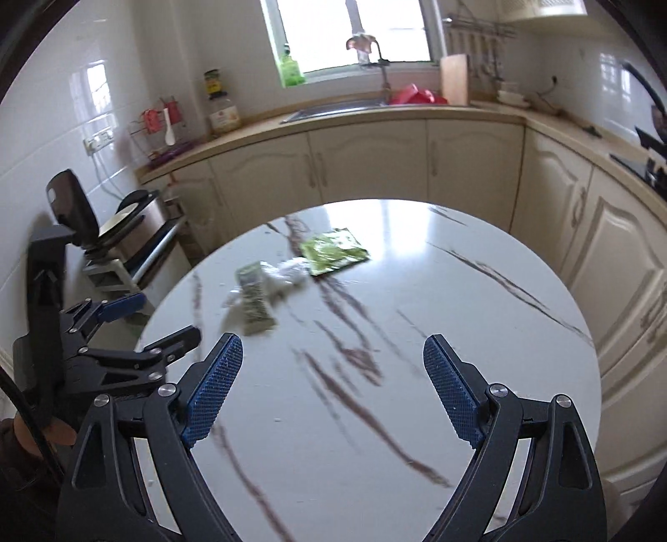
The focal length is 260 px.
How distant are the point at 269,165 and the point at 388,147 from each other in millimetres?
436

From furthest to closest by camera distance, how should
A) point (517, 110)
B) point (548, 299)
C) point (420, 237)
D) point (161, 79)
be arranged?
point (161, 79)
point (517, 110)
point (420, 237)
point (548, 299)

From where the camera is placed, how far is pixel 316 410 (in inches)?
7.43

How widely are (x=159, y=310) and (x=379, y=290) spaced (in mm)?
307

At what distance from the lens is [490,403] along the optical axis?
0.061 m

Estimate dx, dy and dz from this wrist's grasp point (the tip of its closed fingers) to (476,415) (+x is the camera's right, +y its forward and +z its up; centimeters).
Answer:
(4.2, -7.0, -0.6)

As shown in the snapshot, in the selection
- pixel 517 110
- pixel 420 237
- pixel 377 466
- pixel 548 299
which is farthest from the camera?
pixel 517 110

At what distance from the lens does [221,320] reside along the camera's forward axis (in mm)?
281

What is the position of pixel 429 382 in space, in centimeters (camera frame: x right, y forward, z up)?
(8.1, 18.7, -9.0)

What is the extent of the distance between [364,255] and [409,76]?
1224 millimetres

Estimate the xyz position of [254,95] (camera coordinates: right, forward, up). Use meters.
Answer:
(-0.416, 1.142, 0.966)

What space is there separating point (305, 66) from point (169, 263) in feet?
4.041

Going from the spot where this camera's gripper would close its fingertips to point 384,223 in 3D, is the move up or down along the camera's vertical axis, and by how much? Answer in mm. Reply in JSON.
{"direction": "up", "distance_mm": 105}

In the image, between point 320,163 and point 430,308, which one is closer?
point 430,308

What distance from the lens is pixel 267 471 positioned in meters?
0.152

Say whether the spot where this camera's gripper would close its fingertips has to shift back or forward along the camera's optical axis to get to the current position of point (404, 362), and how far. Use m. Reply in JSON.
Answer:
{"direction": "forward", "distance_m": 0.077}

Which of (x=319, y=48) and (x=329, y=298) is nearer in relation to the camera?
(x=329, y=298)

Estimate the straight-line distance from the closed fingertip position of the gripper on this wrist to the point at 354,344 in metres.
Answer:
0.108

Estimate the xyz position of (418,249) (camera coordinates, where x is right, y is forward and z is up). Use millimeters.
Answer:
(109, 310, 28)

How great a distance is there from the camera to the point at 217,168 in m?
0.899

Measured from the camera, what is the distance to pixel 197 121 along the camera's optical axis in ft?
3.545

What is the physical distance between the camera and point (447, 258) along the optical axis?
0.289 metres

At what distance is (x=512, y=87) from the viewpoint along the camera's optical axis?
812mm

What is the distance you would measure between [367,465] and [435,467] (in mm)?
49

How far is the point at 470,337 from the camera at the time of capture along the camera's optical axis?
0.208 m

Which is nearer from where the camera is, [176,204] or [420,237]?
[420,237]

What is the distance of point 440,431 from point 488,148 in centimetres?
95.9
